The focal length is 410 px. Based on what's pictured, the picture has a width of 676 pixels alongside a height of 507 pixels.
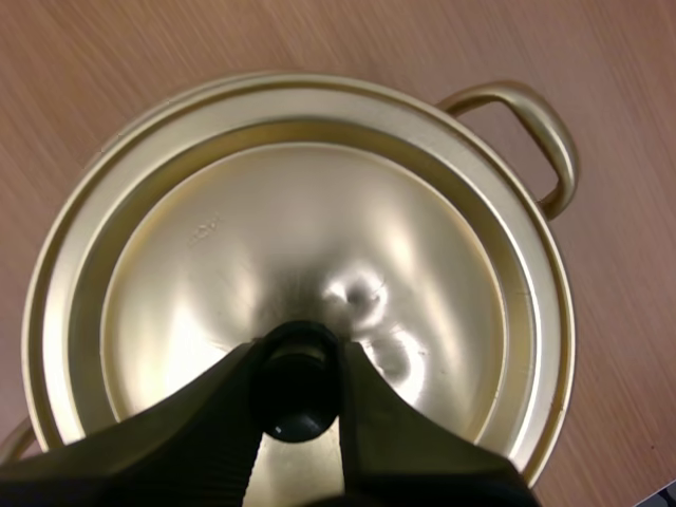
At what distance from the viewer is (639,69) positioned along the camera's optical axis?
220 millimetres

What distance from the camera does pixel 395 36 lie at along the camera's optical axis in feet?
0.670

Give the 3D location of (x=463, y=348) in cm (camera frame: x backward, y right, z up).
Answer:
(-15.0, 4.3, -3.5)

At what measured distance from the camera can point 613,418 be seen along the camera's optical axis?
237 mm

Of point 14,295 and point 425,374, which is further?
point 14,295

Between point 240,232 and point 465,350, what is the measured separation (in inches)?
3.60

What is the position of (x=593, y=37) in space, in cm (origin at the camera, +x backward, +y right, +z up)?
(-21.6, 13.1, 11.4)

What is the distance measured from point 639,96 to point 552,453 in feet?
0.674

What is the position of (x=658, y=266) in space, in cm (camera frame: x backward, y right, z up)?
(-23.2, 17.8, -0.8)

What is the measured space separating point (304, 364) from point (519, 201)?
0.092 meters

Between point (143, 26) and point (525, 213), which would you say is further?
point (143, 26)

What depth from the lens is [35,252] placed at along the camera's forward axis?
19.6 centimetres

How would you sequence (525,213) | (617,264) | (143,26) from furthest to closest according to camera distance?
(617,264), (143,26), (525,213)

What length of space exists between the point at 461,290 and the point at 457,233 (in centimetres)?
2.1

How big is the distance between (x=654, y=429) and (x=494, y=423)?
162mm

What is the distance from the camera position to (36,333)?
0.134m

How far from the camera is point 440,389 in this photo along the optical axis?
0.494 feet

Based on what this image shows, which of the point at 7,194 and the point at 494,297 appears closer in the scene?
the point at 494,297

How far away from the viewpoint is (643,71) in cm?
22.0

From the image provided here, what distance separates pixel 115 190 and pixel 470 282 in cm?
12.5

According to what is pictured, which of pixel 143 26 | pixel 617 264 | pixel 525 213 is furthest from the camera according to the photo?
pixel 617 264

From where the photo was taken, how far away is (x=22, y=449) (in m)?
0.203

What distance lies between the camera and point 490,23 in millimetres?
209
